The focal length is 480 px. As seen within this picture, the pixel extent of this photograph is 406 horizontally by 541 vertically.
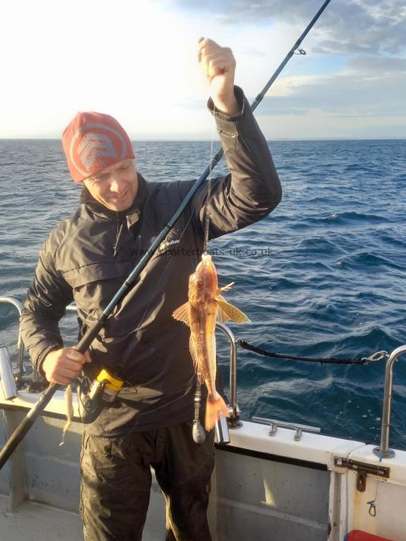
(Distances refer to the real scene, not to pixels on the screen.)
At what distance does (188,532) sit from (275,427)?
919 millimetres

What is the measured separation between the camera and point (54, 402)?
3.99 m

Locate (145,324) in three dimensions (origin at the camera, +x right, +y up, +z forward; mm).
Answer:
(-343, -322, 2853)

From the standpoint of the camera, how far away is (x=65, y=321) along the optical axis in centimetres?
911

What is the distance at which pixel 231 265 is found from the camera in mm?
11791

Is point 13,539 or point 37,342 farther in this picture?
point 13,539

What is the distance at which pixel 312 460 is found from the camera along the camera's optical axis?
11.1ft

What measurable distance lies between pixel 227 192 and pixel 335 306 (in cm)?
723

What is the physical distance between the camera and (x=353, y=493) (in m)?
3.37

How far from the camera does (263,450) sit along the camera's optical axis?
11.6 ft

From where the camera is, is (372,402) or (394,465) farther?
(372,402)

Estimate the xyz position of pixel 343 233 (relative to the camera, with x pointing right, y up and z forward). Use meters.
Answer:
(4.37, 1.15, 14.81)

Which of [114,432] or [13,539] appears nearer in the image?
[114,432]

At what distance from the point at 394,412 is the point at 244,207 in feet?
16.8

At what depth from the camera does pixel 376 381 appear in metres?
7.24

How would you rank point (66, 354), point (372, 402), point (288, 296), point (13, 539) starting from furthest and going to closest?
point (288, 296) > point (372, 402) > point (13, 539) > point (66, 354)

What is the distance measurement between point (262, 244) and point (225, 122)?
38.0 ft

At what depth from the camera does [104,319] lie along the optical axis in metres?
2.89

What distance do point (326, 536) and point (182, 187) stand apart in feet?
9.07

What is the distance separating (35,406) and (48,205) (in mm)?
17363

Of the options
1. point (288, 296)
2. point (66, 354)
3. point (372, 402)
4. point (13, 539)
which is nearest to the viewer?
point (66, 354)

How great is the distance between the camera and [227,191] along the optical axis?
8.75 ft

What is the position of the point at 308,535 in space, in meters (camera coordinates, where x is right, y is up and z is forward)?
(0.80, -2.01, 3.69)
